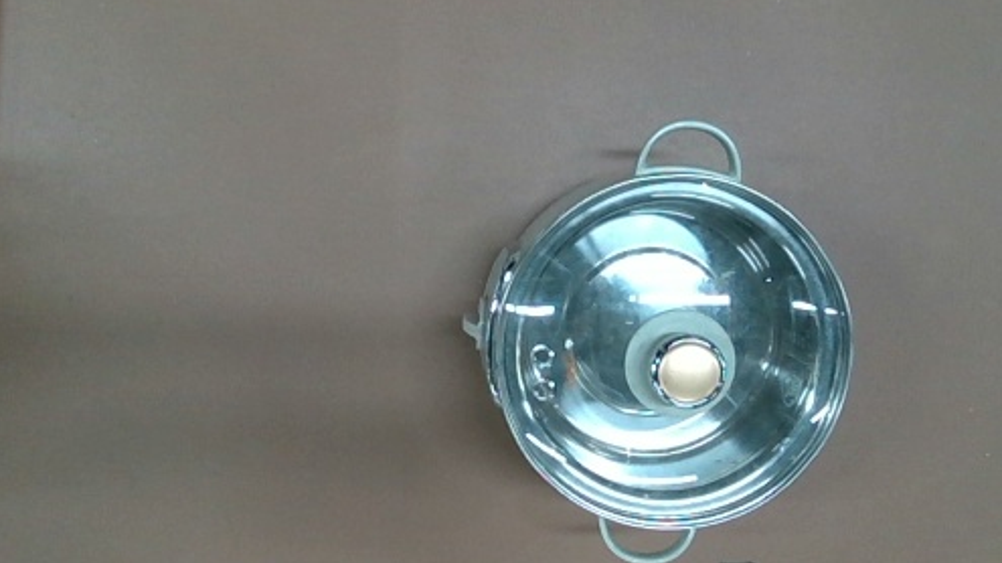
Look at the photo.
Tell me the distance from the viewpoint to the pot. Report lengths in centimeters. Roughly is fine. 49
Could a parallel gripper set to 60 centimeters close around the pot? yes
